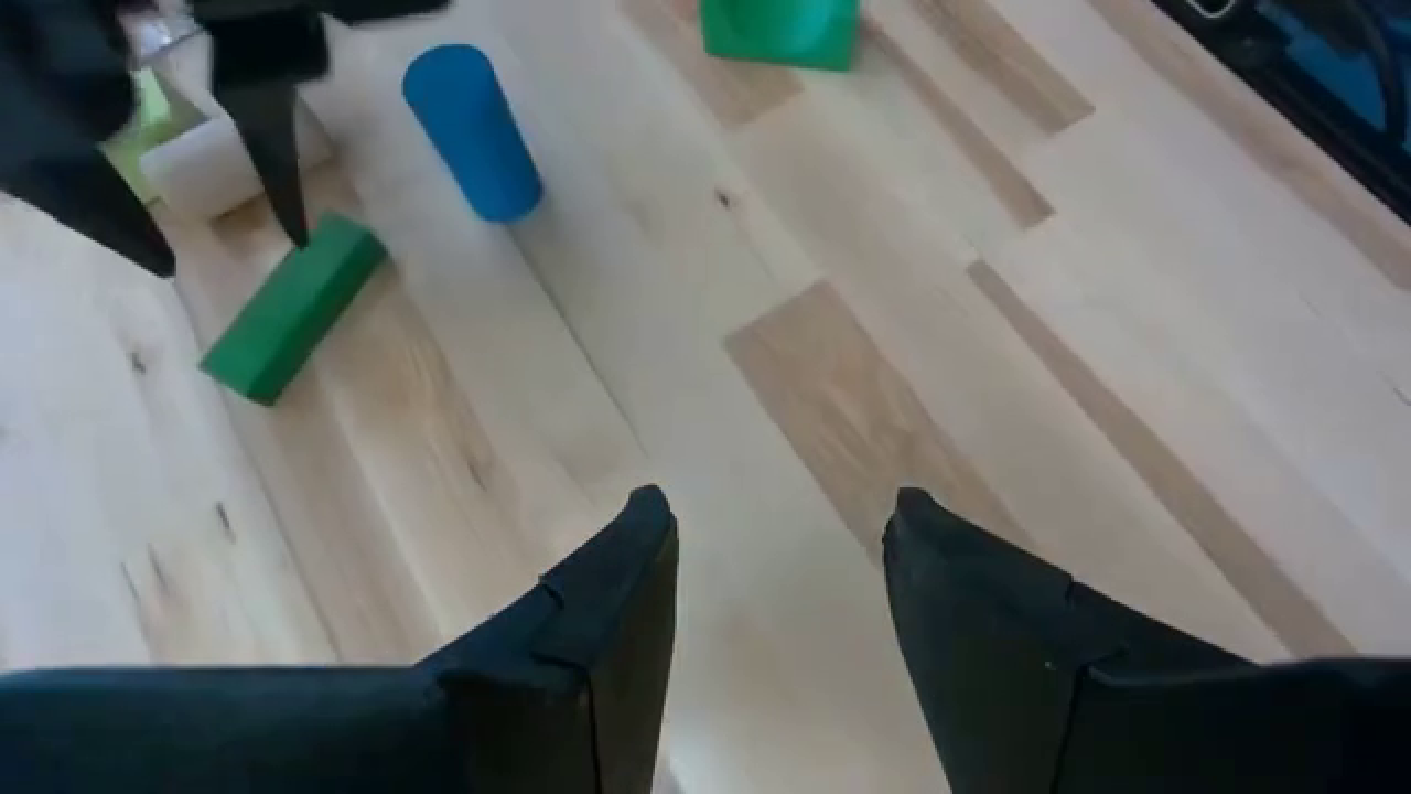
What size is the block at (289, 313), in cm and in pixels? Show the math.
Real size: about 7.4 cm
Edge pixels: (232, 389), (358, 224)
Apparent size = sqrt((358 - 232)^2 + (389 - 224)^2) = 208 px
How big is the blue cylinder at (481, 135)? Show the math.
Real size: about 6.4 cm
Edge pixels: (429, 51), (527, 211)
Apparent size = sqrt((527 - 429)^2 + (211 - 51)^2) = 188 px
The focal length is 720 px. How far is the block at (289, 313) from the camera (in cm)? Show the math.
Distance from the camera = focal length * real size / apparent size = 720 * 7.4 / 208 = 25.6 cm
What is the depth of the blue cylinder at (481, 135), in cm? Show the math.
Distance from the camera = focal length * real size / apparent size = 720 * 6.4 / 188 = 24.5 cm
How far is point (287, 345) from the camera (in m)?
0.255
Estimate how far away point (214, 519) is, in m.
0.249
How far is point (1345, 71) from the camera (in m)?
0.260
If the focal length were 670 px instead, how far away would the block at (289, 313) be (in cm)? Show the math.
Distance from the camera = focal length * real size / apparent size = 670 * 7.4 / 208 = 23.8 cm
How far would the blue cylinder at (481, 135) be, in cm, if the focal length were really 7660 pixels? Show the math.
Distance from the camera = focal length * real size / apparent size = 7660 * 6.4 / 188 = 260.8 cm
